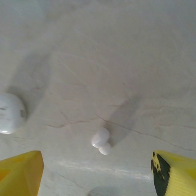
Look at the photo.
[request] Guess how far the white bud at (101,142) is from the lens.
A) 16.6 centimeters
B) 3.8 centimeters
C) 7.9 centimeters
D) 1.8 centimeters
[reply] A
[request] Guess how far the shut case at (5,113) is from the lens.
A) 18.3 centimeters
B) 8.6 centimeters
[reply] A
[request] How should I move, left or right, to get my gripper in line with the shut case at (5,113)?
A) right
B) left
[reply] B
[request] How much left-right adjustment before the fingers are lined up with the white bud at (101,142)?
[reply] 0.6 centimeters right
